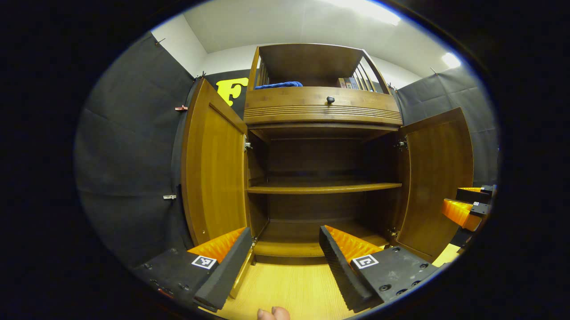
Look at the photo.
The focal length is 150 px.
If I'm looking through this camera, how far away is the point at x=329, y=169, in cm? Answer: The range from the camera to the point at x=329, y=169 is 76.4 cm.
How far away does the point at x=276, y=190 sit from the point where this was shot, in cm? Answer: In this image, the depth of the point at x=276, y=190 is roughly 41.7 cm.
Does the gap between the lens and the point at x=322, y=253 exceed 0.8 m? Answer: No.
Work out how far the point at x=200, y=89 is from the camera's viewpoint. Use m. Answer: From the viewpoint of this photo, the point at x=200, y=89 is 0.156 m away.
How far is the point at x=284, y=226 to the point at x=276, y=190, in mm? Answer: The point at x=284, y=226 and the point at x=276, y=190 are 435 mm apart.
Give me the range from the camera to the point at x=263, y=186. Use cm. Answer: Along the camera's viewing axis, the point at x=263, y=186 is 54.2 cm out.
